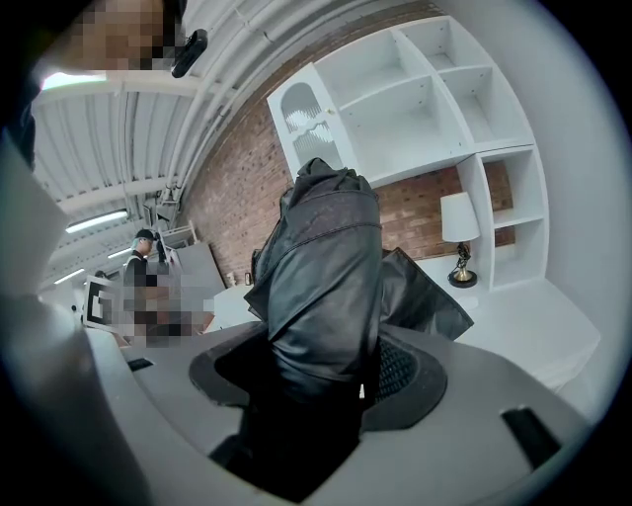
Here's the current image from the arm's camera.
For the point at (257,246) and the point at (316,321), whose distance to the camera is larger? the point at (257,246)
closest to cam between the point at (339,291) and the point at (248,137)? the point at (339,291)
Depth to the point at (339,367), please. about 0.064 meters
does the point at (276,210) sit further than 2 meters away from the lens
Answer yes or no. no
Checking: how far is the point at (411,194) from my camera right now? about 0.679 meters
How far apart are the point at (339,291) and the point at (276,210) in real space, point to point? about 1.212 meters
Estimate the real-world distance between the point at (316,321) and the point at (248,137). about 1.585 meters
